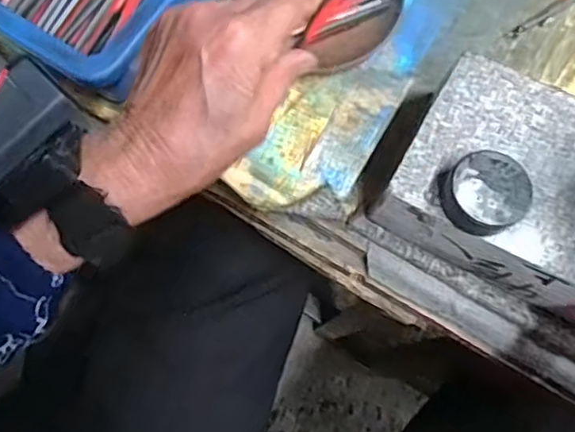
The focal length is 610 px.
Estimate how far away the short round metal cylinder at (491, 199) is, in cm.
30.0
